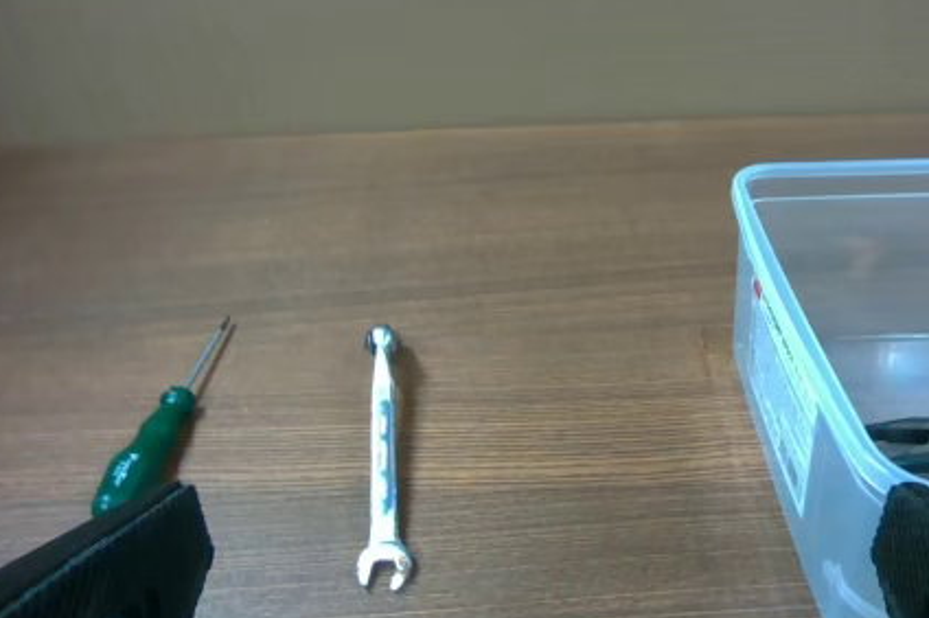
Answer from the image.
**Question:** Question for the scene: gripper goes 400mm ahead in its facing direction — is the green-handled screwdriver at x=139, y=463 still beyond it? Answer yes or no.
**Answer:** no

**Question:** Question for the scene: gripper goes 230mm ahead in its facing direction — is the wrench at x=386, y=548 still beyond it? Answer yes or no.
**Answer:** no

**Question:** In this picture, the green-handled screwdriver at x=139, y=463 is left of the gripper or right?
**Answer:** left

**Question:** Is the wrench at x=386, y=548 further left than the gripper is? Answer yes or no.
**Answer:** yes

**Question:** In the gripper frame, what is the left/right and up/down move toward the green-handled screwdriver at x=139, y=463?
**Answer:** left: 173mm, down: 134mm

